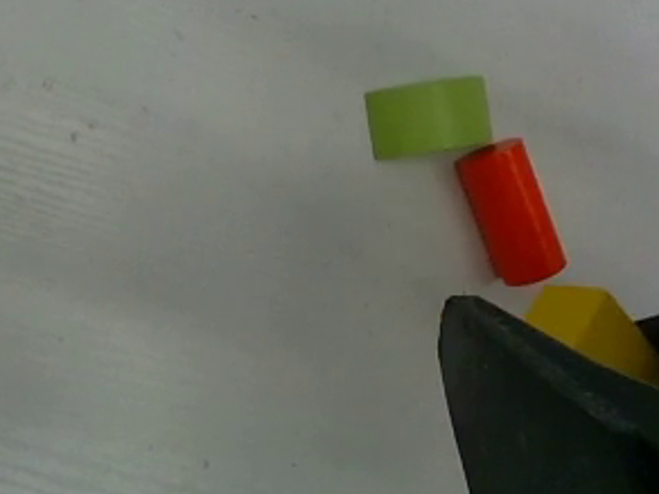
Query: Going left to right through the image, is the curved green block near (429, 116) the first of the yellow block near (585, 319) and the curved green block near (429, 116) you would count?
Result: yes
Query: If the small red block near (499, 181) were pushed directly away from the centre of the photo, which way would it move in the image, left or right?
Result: right
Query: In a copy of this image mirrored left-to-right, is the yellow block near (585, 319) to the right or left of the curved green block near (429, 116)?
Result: left
